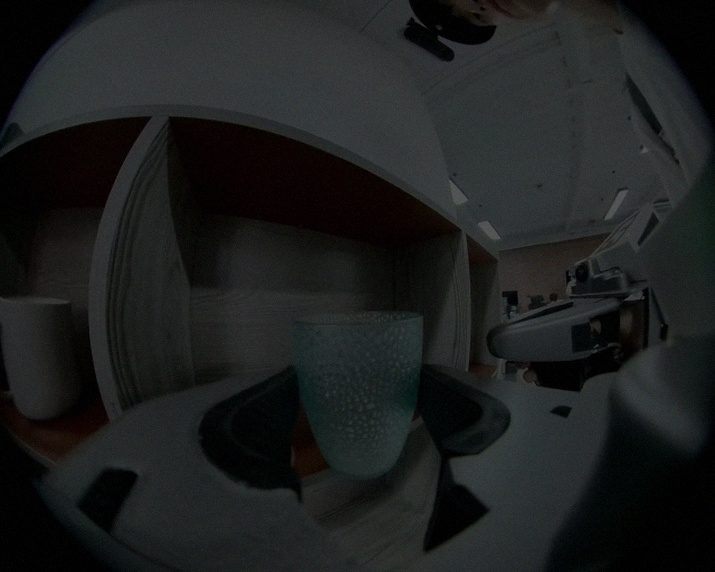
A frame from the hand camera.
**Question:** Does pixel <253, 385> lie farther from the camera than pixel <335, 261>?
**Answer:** no

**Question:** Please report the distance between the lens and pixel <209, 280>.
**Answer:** approx. 147 millimetres

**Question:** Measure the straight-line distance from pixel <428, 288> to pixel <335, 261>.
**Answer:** approx. 144 millimetres

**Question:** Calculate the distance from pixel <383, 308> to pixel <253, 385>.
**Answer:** approx. 247 millimetres

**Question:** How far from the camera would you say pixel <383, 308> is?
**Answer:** approx. 286 millimetres

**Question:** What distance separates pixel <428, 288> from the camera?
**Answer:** approx. 244 millimetres

